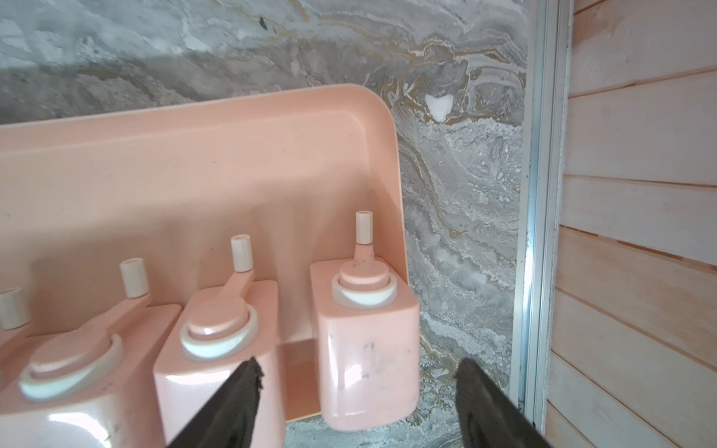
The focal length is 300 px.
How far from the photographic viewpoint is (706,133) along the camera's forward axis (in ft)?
0.623

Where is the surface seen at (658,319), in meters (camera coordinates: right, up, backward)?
(0.238, -0.070, -0.237)

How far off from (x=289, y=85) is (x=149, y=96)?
0.084m

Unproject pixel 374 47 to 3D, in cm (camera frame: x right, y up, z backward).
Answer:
(1.1, 11.2, -19.6)

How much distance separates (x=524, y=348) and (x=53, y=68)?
39.8 cm

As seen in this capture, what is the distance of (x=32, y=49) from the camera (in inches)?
6.37

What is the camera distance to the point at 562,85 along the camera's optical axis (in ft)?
0.875

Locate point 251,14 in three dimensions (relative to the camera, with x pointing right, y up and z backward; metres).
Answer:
(-0.066, 0.121, -0.178)

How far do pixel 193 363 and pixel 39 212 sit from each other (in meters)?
0.139

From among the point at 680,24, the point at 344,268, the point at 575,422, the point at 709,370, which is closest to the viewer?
the point at 344,268

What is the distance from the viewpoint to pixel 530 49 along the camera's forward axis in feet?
0.713

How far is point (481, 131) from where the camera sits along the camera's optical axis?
223 mm

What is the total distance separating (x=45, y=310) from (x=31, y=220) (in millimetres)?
55

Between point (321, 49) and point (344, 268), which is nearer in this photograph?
point (344, 268)

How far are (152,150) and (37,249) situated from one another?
9.0 cm

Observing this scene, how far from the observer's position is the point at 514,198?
0.790 ft

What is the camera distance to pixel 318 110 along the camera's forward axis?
191 millimetres

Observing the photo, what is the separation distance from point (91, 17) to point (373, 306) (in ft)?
0.715

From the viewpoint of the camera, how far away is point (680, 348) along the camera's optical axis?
0.227 m

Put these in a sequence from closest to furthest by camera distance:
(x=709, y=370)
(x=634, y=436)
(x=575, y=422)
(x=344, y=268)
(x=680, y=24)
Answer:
(x=344, y=268), (x=680, y=24), (x=709, y=370), (x=634, y=436), (x=575, y=422)

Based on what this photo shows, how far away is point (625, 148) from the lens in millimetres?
238

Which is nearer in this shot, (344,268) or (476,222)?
(344,268)

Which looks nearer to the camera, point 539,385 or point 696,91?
point 696,91
